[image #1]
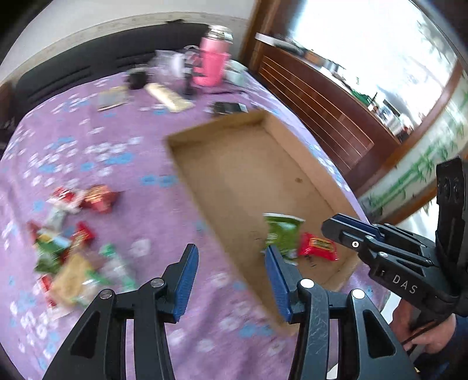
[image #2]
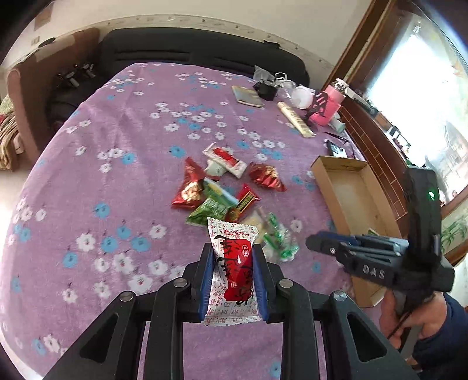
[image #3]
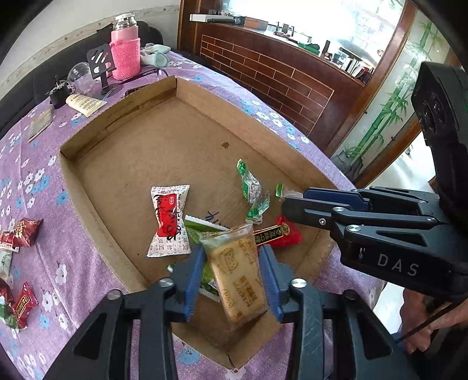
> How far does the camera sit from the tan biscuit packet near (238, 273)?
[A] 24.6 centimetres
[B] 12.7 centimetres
B
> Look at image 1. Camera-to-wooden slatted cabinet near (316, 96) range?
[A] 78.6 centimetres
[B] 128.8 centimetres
A
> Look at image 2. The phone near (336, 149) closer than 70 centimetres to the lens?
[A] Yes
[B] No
A
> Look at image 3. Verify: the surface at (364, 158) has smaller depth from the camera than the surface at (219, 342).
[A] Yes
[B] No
B
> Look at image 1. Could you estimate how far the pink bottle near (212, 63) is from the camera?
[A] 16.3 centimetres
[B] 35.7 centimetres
B
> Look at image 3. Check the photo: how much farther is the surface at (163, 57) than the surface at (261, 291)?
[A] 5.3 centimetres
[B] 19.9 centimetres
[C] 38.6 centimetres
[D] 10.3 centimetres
B
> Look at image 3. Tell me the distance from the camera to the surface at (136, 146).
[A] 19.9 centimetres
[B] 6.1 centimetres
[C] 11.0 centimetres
A
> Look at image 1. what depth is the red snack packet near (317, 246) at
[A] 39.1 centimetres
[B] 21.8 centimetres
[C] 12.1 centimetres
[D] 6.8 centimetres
B
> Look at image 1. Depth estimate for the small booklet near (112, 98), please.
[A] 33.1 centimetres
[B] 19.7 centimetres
A
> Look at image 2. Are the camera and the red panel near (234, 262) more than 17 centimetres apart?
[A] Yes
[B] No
B
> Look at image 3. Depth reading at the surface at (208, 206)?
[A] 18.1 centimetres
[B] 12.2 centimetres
A
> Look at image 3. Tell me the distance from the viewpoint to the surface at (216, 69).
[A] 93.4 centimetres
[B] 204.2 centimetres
A
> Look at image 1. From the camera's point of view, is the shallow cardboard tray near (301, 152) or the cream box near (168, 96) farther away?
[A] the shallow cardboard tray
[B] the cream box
B
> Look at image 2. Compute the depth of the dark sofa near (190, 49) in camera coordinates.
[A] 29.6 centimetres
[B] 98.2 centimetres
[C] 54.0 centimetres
B
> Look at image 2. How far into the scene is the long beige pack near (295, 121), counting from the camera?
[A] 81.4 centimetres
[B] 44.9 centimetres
B
